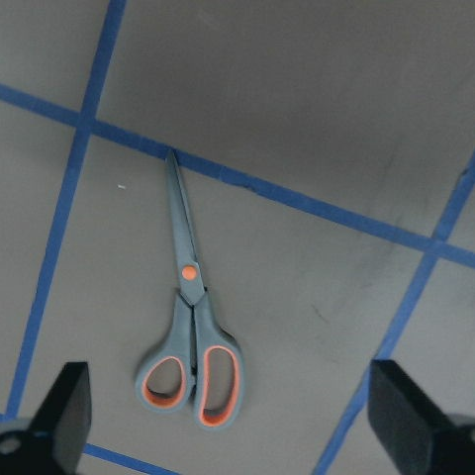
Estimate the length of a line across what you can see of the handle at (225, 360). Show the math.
True size ≈ 3.1 cm
Edges: (197, 360), (243, 360)
Size in the image = 243 - 197 = 46 px
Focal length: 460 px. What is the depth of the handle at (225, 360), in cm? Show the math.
Depth = focal length × true size / size in the image = 460 × 3.1 / 46 = 31.0 cm
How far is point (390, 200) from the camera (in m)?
0.281
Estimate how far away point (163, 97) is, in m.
0.280
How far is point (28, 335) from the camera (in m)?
0.328
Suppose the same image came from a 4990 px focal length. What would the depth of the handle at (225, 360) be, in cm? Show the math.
Depth = focal length × true size / size in the image = 4990 × 3.1 / 46 = 336.3 cm
